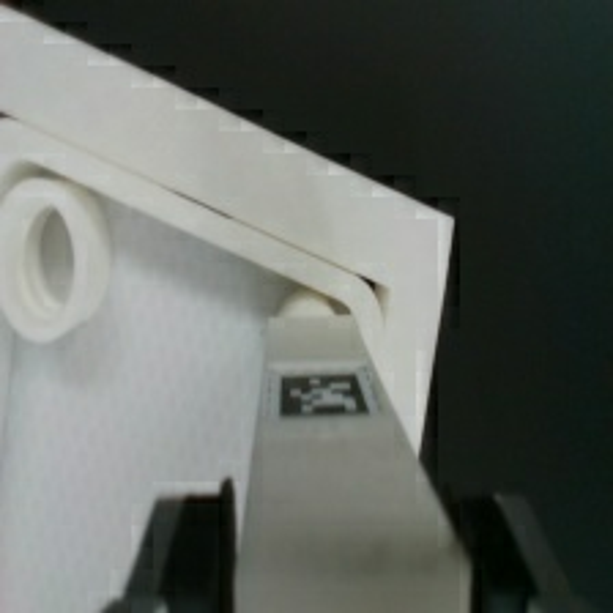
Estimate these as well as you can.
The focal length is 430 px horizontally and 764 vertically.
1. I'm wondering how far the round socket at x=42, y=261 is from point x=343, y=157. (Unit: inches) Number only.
5.0
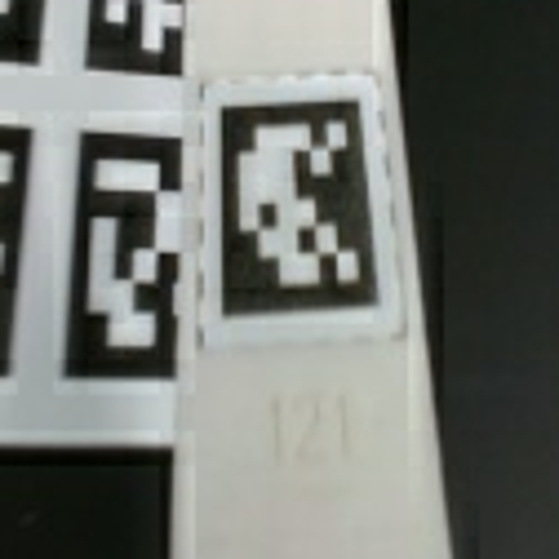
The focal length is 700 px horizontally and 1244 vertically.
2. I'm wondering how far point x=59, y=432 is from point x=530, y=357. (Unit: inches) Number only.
5.3
